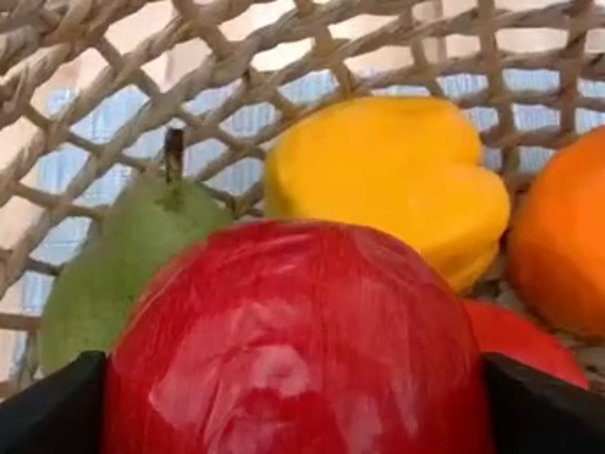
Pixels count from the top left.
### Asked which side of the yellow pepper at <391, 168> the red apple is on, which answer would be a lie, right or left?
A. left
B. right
B. right

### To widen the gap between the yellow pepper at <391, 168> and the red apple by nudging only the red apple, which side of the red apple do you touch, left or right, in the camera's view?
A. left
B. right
B. right

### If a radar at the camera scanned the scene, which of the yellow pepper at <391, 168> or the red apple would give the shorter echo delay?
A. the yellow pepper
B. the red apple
B. the red apple

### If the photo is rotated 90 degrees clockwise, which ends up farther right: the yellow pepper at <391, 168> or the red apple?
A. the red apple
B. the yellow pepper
B. the yellow pepper

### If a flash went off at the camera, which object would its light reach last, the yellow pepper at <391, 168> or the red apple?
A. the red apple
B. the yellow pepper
B. the yellow pepper

